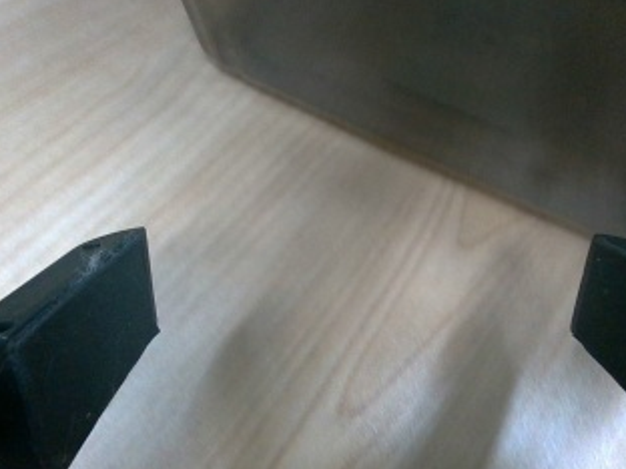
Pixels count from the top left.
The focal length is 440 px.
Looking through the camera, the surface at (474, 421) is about 110 millimeters away.
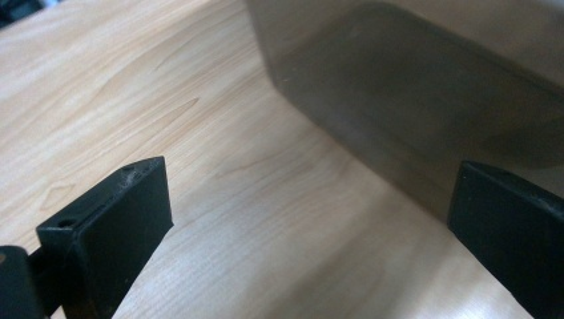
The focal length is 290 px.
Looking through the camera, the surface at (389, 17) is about 222 millimeters away.
